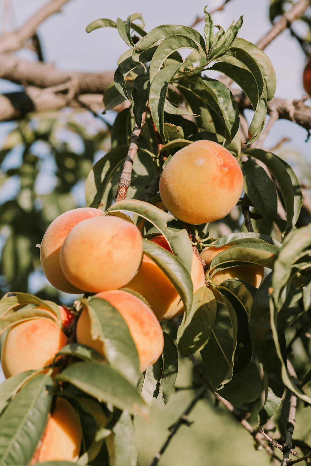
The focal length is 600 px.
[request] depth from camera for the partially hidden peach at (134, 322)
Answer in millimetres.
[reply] 480 mm.
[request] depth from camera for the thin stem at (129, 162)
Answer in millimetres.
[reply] 616 mm.
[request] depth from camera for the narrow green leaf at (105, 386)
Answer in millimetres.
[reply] 427 mm.
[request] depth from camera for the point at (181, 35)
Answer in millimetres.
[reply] 608 mm.
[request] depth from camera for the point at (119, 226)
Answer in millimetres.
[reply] 508 mm.
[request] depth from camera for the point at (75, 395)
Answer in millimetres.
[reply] 477 mm.
